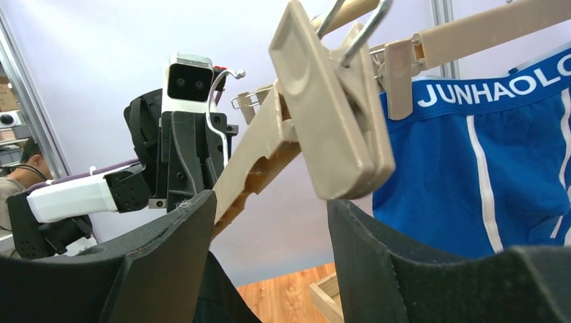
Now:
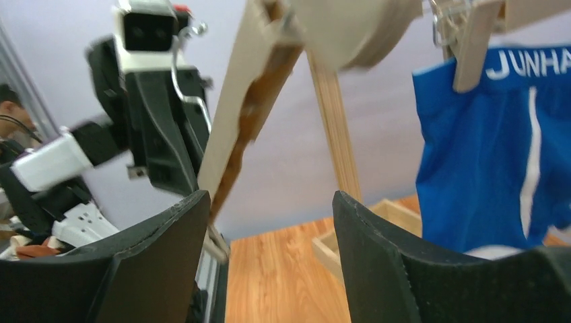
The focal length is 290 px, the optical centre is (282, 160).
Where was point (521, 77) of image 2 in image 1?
[450, 103]
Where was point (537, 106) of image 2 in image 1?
[478, 132]
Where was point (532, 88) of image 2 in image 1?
[470, 116]
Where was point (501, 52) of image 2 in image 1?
[428, 85]
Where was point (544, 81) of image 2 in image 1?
[477, 107]
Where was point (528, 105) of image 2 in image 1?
[467, 130]
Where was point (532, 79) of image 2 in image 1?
[463, 105]
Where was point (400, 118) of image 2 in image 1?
hidden
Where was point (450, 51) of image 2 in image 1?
[380, 85]
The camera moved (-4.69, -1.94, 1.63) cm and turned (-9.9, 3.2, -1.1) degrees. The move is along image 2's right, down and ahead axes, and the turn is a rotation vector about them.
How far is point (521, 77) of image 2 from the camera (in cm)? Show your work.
Match in image 1: (450, 103)
Lens distortion: small
With the camera's turn undone = (450, 103) rotated by (9.9, -3.2, 1.1) degrees = (438, 54)
Parallax in x = 438 − 521 = -83 px
Pixels from centre = 438 − 282 = 156 px
Depth = (focal length × move right − pixels from centre × move ahead) ÷ parallax = (290 × (-4.69) − 156 × 1.63) ÷ (-83) = (-1360.1 − 254.28) ÷ (-83) = -1614.38 ÷ (-83) = 19.5 cm
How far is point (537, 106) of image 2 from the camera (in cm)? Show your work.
Match in image 1: (478, 132)
Lens distortion: small
With the camera's turn undone = (478, 132) rotated by (9.9, -3.2, 1.1) degrees = (462, 86)
Parallax in x = 462 − 537 = -75 px
Pixels from centre = 462 − 282 = 180 px
Depth = (focal length × move right − pixels from centre × move ahead) ÷ parallax = (290 × (-4.69) − 180 × 1.63) ÷ (-75) = (-1360.1 − 293.4) ÷ (-75) = -1653.5 ÷ (-75) = 22.0 cm
